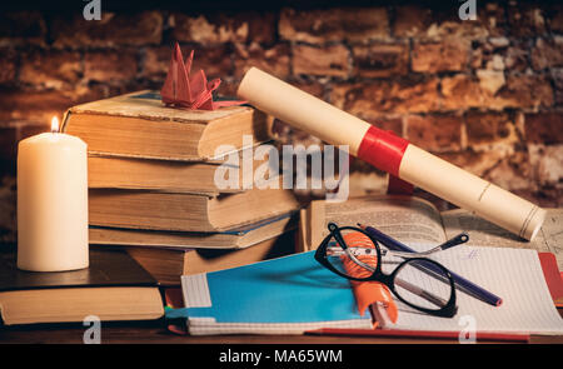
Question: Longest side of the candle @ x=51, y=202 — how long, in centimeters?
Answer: about 14.2 centimeters

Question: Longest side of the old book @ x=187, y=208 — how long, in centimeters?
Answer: about 20.5 centimeters

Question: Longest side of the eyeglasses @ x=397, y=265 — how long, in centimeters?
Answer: about 13.0 centimeters

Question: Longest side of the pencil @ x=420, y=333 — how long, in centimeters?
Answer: about 18.6 centimeters

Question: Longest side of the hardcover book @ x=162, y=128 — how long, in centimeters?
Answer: about 19.9 centimeters

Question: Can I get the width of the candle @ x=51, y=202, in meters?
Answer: about 0.064 meters

